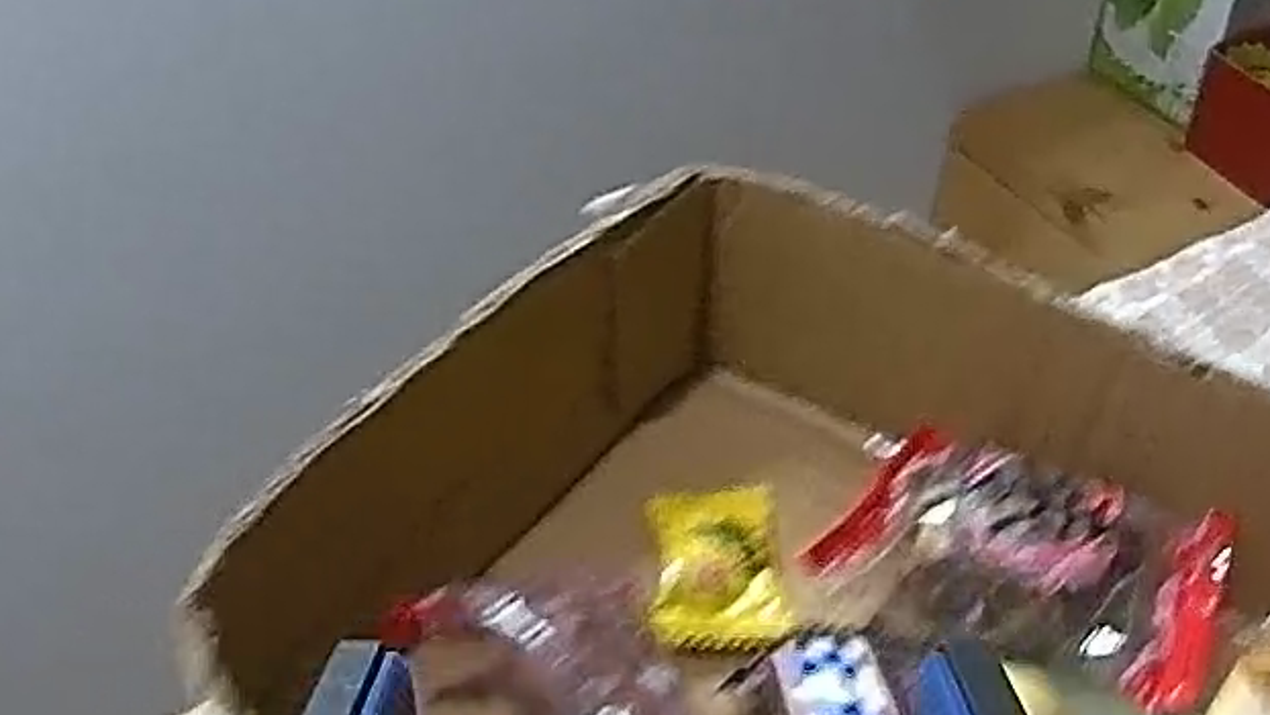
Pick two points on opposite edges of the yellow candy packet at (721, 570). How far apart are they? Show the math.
True size ≈ 2.7 cm
Edge pixels: (655, 578), (779, 565)
Size in the image = √((779 - 655)² + (578 - 565)²) = 125 px
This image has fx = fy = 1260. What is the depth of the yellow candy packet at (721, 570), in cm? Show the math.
Distance from the camera = focal length × true size / size in the image = 1260 × 2.7 / 125 = 27.2 cm
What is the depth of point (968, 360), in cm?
27.5
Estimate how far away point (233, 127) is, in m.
0.590
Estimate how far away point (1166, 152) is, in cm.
85.5
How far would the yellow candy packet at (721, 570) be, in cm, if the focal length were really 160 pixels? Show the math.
Distance from the camera = focal length × true size / size in the image = 160 × 2.7 / 125 = 3.5 cm
